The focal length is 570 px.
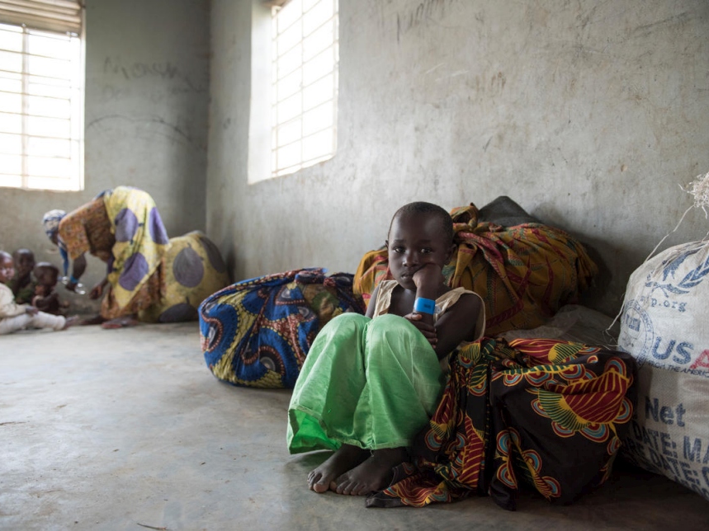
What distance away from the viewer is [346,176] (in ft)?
12.2

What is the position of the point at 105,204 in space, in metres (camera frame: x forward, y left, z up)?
(4.60, 2.05, 0.50)

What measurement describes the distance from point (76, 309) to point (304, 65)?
3211 millimetres

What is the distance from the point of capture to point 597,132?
214cm

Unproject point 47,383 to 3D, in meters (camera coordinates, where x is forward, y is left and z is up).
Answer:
(2.66, 1.46, -0.56)

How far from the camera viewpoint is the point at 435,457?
58.0 inches

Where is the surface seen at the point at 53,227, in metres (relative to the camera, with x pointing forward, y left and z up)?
(4.63, 2.49, 0.32)

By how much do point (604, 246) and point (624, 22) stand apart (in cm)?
80

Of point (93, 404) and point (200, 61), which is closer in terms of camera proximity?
point (93, 404)

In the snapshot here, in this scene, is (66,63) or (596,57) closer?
(596,57)

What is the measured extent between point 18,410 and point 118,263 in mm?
2581

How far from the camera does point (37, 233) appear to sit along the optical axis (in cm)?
535

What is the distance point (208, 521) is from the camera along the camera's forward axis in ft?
4.25

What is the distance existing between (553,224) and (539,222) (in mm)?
57

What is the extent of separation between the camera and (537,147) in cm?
239

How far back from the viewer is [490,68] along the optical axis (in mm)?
2605

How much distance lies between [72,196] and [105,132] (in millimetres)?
726

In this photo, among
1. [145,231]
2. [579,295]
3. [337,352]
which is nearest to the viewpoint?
[337,352]

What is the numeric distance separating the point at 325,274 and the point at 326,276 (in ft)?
0.65

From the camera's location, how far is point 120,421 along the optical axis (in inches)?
81.6

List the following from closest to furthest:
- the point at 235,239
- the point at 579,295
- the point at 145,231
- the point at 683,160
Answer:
the point at 683,160, the point at 579,295, the point at 145,231, the point at 235,239

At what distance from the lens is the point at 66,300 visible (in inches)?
213

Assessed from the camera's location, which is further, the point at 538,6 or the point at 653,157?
the point at 538,6
